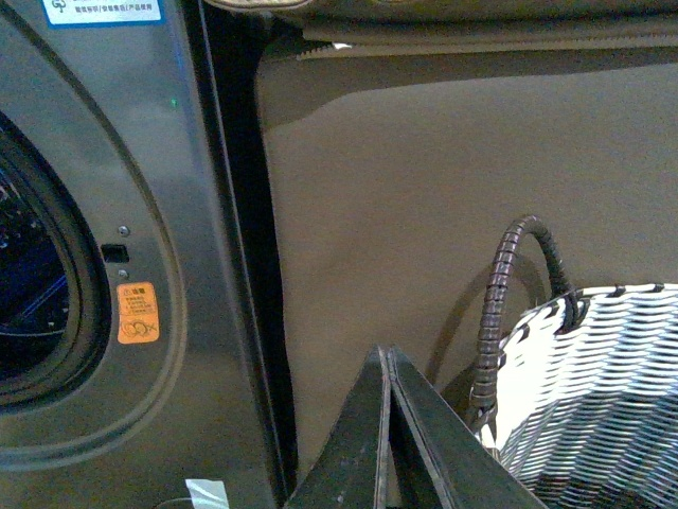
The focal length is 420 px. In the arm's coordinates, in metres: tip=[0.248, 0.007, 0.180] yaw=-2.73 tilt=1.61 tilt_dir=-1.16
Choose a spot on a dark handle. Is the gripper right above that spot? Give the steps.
Dark handle: at (483, 389)
Going straight down, the gripper lands at: (372, 354)
Gap right in the image ≈ 0.059 m
Gap up in the image ≈ 0.072 m, ignoring height (the point only appears below the landing spot because of the viewpoint)
Image right, in the arm's axes = (cos(yaw), sin(yaw)) = (cos(-2.73), sin(-2.73)) = (-0.916, -0.400)
Image up, in the arm's axes = (-sin(yaw), cos(yaw)) = (0.400, -0.916)
Move = gap right × image right + gap up × image up = 0.059 × (-0.916, -0.400) + 0.072 × (0.400, -0.916) = (-0.025, -0.090) m
Target = tip + move = (0.248, 0.007) + (-0.025, -0.090) = (0.223, -0.083) m
Distance to move = √((-0.025)² + (-0.090)²) = 0.093 m
Lined up (within 0.02 m)? 0.093 ≥ 0.02, so no
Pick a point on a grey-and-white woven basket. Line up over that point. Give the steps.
Grey-and-white woven basket: at (601, 419)
Going straight down, the gripper lands at: (372, 354)
Gap right in the image ≈ 0.041 m
Gap up in the image ≈ -0.023 m
Image right, in the arm's axes = (cos(yaw), sin(yaw)) = (cos(-2.73), sin(-2.73)) = (-0.916, -0.400)
Image up, in the arm's axes = (-sin(yaw), cos(yaw)) = (0.400, -0.916)
Move = gap right × image right + gap up × image up = 0.041 × (-0.916, -0.400) + (-0.023) × (0.400, -0.916) = (-0.047, 0.005) m
Target = tip + move = (0.248, 0.007) + (-0.047, 0.005) = (0.201, 0.012) m
Distance to move = √((-0.047)² + 0.005²) = 0.047 m
Lined up already (within 0.02 m)? 0.047 ≥ 0.02, so no
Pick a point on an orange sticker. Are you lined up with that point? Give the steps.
Orange sticker: at (140, 320)
Going straight down, the gripper lands at: (372, 354)
Gap right in the image ≈ -0.173 m
Gap up in the image ≈ 0.196 m
Image right, in the arm's axes = (cos(yaw), sin(yaw)) = (cos(-2.73), sin(-2.73)) = (-0.916, -0.400)
Image up, in the arm's axes = (-sin(yaw), cos(yaw)) = (0.400, -0.916)
Move = gap right × image right + gap up × image up = -0.173 × (-0.916, -0.400) + 0.196 × (0.400, -0.916) = (0.237, -0.110) m
Target = tip + move = (0.248, 0.007) + (0.237, -0.110) = (0.485, -0.103) m
Distance to move = √(0.237² + (-0.110)²) = 0.261 m
Lined up (within 0.02 m)? 0.261 ≥ 0.02, so no
